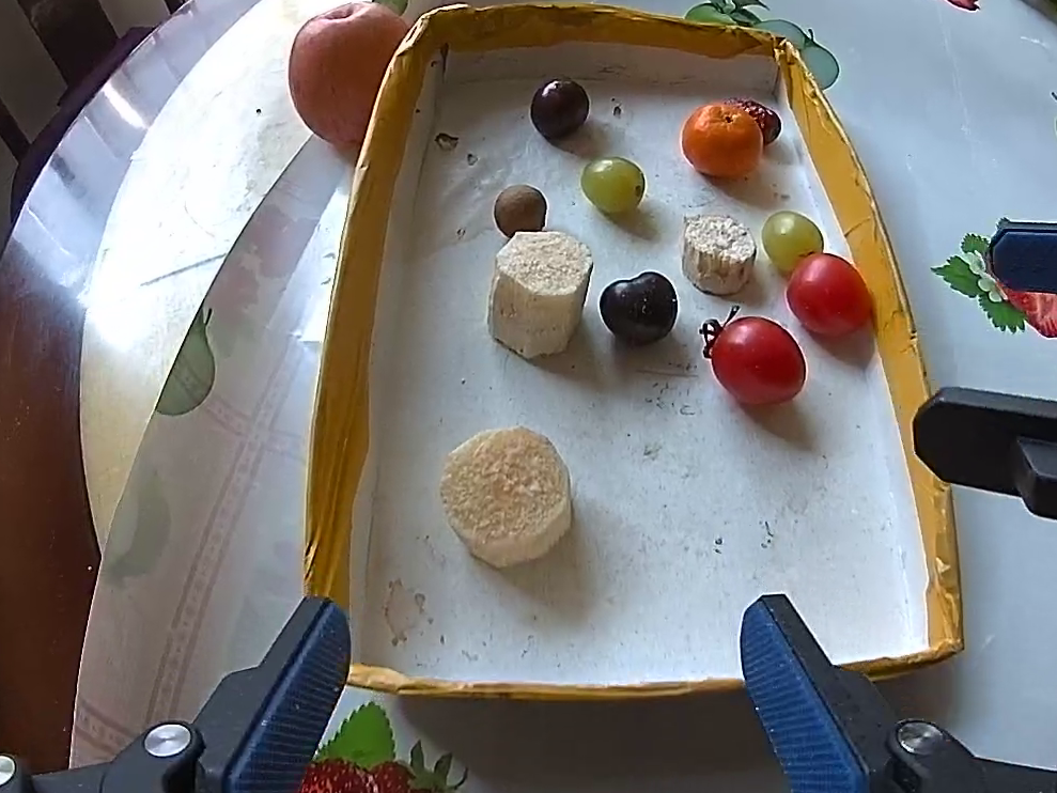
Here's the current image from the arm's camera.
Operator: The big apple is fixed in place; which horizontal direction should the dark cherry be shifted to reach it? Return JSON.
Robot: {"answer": "left"}
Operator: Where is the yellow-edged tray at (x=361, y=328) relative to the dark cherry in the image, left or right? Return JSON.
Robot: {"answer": "left"}
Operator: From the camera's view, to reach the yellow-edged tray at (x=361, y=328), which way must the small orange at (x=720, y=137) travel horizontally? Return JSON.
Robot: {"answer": "left"}
